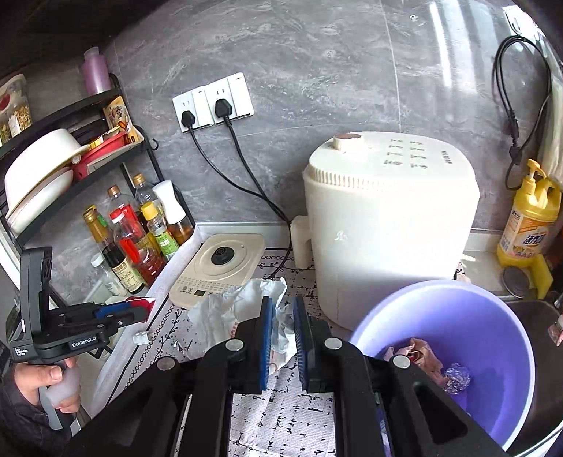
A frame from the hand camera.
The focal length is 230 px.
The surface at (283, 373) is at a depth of 29 cm.
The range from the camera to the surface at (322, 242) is 25 cm.
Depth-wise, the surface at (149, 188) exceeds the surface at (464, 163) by 32 cm.
